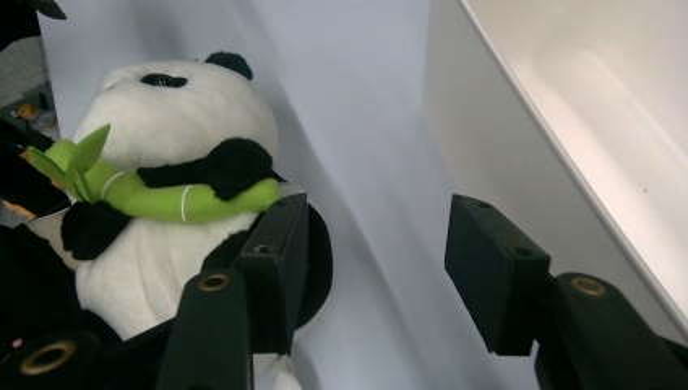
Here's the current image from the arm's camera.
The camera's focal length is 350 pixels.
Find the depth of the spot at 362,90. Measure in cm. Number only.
31.7
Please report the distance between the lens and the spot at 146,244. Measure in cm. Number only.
17.0
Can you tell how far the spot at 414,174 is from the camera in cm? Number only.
28.2
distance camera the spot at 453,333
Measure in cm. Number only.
23.8
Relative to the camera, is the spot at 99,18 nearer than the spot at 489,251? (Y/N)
N
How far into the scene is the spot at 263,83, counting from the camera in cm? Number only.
33.5
